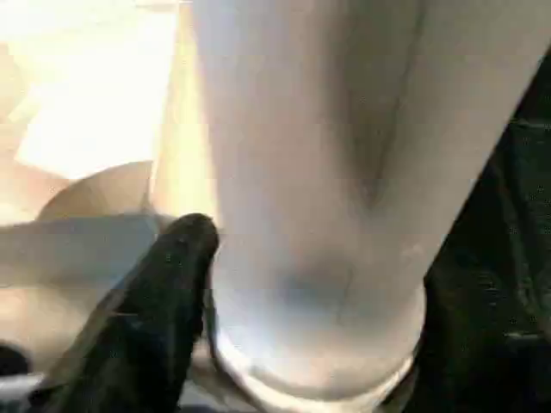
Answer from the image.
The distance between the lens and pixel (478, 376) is 63 mm.
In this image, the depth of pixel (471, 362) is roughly 64 mm.
